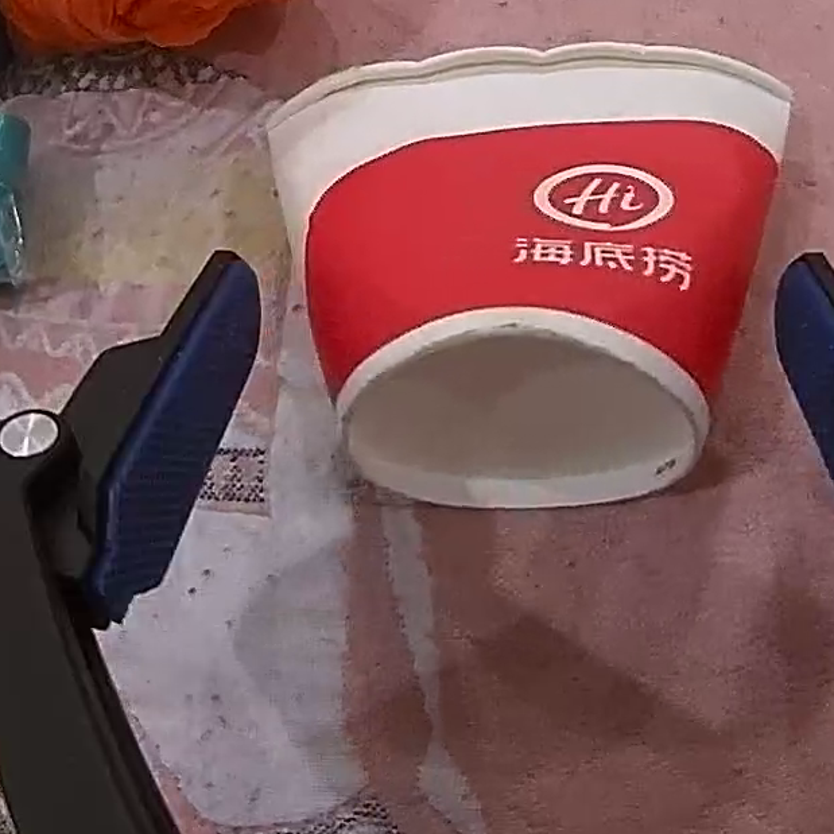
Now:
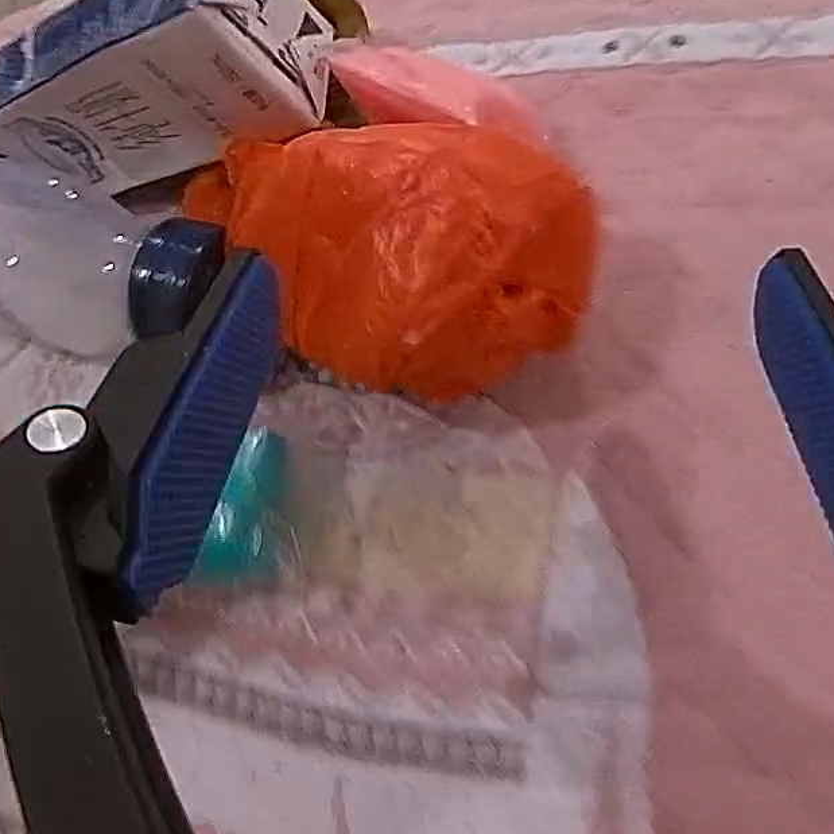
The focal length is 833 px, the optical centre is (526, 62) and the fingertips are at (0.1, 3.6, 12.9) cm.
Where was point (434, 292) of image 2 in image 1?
out of view
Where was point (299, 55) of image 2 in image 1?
out of view
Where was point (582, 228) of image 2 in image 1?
out of view
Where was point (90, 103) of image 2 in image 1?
out of view
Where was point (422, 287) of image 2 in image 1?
out of view
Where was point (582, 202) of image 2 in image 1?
out of view
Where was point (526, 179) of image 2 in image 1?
out of view
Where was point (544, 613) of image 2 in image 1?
[288, 291]
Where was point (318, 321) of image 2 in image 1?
out of view
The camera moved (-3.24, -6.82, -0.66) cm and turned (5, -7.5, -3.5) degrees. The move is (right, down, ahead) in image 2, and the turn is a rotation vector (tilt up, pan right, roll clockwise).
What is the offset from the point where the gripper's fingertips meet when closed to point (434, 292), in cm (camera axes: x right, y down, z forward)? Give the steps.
Match in image 1: out of view, so can't triangulate
Depth by eye ≈ 15.8 cm
Right of the camera = (x - centre x) · depth / focal length = (434 - 526) · 15.8 / 833 = -1.7 cm
Down from the camera = (y - centre y) · depth / focal length = (292 - 62) · 15.8 / 833 = 4.4 cm
Offset = (right, down, depth) - fingertips = (-1.7, 4.4, 15.8) - (0.1, 3.6, 12.9) = (-1.8, 0.8, 2.9) cm
Between the fingers? no
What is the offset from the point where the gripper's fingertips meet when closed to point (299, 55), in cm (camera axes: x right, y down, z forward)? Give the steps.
Match in image 1: out of view, so can't triangulate
Depth by eye ≈ 21.9 cm
Right of the camera = (x - centre x) · depth / focal length = (299 - 526) · 21.9 / 833 = -6.0 cm
Down from the camera = (y - centre y) · depth / focal length = (55 - 62) · 21.9 / 833 = -0.2 cm
Offset = (right, down, depth) - fingertips = (-6.0, -0.2, 21.9) - (0.1, 3.6, 12.9) = (-6.1, -3.8, 9.0) cm
Between the fingers? no
